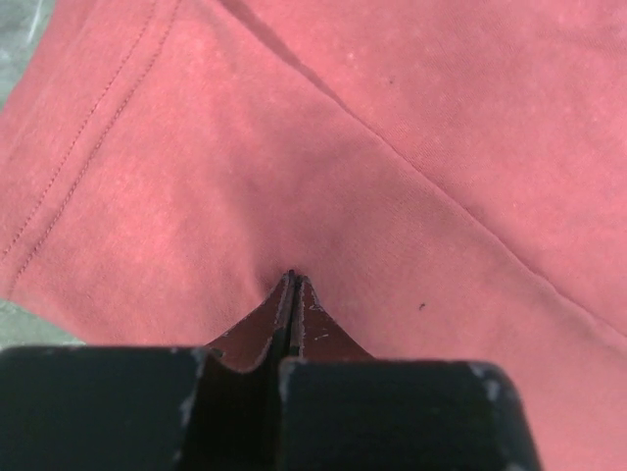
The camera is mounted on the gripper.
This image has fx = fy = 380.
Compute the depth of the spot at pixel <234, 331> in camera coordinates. 0.091 meters, roughly.
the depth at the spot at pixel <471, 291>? 0.160 meters, roughly.
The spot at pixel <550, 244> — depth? Somewhere near 0.159 meters.
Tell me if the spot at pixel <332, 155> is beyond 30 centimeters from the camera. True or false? false
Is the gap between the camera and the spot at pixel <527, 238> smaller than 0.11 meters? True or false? false
